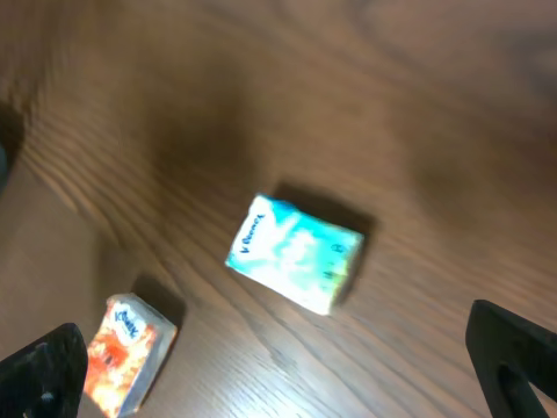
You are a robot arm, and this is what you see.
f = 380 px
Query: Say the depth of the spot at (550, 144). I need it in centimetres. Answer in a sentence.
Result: The spot at (550, 144) lies at roughly 21.7 cm from the camera.
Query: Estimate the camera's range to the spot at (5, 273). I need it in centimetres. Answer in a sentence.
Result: By my estimate, the spot at (5, 273) is 35.9 cm from the camera.
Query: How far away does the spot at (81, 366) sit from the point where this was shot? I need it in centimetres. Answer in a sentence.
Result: Measured from the camera, the spot at (81, 366) is 9.0 cm away.
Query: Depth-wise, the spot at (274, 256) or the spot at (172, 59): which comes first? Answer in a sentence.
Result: Measured from the camera, the closer of the spot at (274, 256) and the spot at (172, 59) is the spot at (274, 256).
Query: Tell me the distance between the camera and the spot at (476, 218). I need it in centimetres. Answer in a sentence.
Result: The distance between the lens and the spot at (476, 218) is 22.4 cm.
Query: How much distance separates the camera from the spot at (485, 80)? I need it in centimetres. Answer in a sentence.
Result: The z-distance from the camera to the spot at (485, 80) is 23.3 cm.
